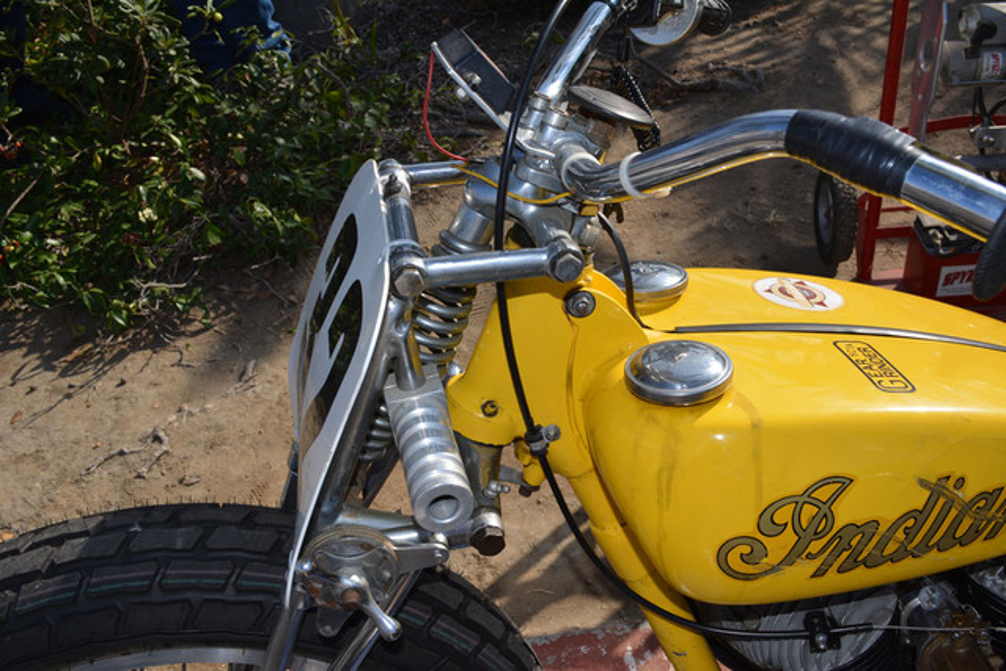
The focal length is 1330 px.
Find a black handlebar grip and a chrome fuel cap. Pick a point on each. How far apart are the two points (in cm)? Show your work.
Black handlebar grip: at (854, 150), depth ≈ 69.1 cm
Chrome fuel cap: at (679, 373), depth ≈ 84.3 cm
Difference in the image plane ≈ 13.9 cm
Depth difference = 84.3 − 69.1 = 15.2 cm
Distance = √(difference in the image plane² + depth difference²) = √(13.9² + 15.2²) = 20.6 cm
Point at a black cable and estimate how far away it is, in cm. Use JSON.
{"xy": [654, 605], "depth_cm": 94.2}
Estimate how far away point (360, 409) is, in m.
0.785
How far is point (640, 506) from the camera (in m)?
0.856
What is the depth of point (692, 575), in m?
0.865
